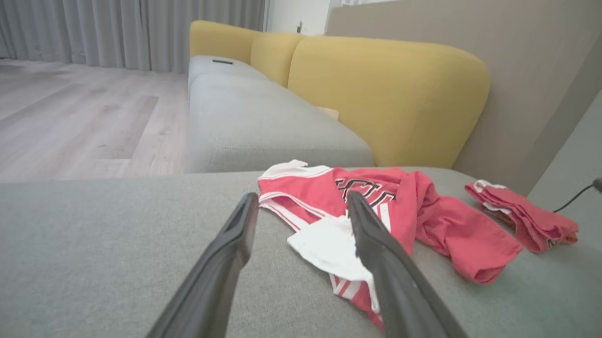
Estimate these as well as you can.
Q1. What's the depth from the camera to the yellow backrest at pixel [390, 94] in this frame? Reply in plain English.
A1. I'd say 29.9 inches.

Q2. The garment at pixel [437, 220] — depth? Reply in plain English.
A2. Roughly 11.4 inches.

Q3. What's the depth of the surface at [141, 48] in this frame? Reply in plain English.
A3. That's 110.4 inches.

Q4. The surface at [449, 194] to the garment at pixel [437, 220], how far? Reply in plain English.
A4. 8.0 inches

